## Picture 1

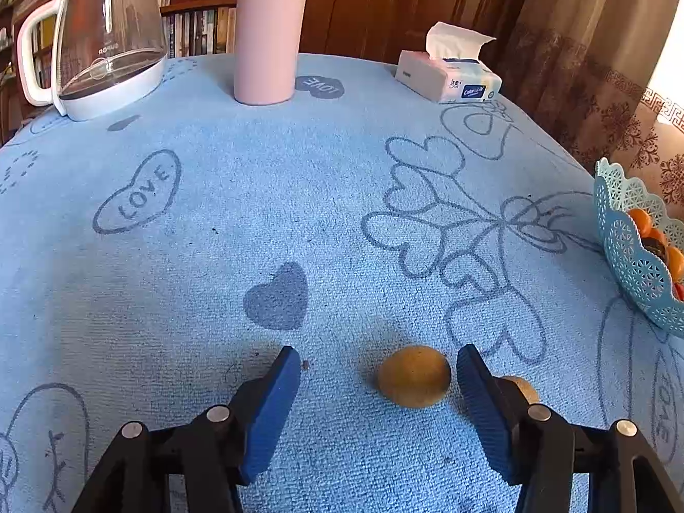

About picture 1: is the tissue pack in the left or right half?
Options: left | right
right
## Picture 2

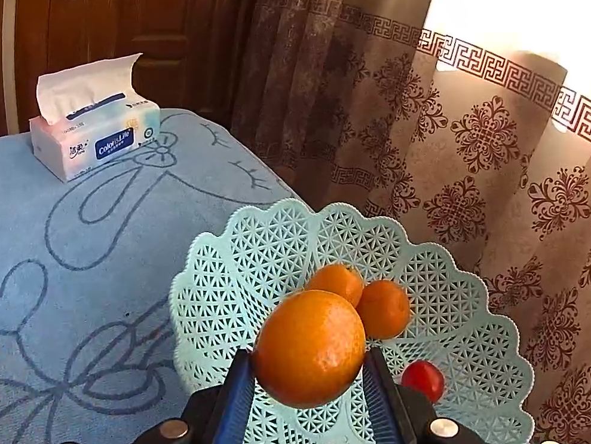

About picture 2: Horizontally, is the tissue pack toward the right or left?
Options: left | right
left
